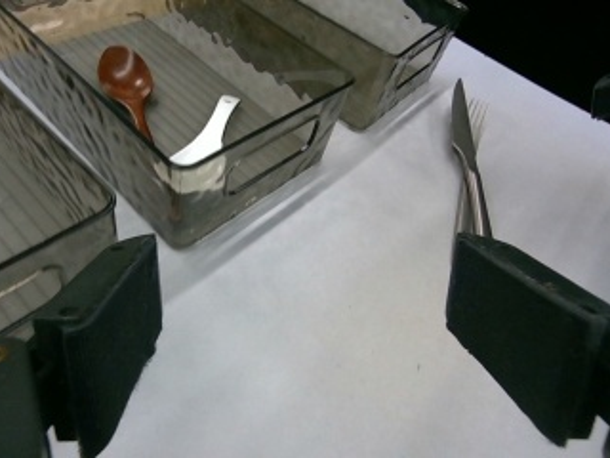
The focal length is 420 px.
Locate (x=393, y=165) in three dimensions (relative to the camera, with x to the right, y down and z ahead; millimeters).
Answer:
(75, -55, 362)

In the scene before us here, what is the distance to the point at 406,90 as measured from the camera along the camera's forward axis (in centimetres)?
40.9

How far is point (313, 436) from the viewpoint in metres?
0.215

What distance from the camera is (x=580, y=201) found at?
1.296 feet

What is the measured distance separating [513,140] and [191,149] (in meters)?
0.321

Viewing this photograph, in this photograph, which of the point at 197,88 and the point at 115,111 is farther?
the point at 197,88

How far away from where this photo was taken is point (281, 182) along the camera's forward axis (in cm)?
30.3

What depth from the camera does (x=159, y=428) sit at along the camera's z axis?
7.76 inches

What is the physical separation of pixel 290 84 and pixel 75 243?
21.4cm

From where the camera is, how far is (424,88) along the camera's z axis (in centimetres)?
45.0

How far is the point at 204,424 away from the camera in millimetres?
204

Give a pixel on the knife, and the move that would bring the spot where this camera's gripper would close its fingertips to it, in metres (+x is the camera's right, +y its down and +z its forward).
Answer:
(467, 151), offset (0.143, -0.076, 0.263)

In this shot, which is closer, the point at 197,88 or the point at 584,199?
the point at 197,88

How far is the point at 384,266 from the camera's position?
0.293m

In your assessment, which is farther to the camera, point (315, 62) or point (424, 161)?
point (424, 161)

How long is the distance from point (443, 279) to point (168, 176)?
20.1 centimetres

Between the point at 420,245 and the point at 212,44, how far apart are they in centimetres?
24.8

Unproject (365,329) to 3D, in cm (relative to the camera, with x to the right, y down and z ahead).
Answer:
(3.7, 6.2, 26.0)
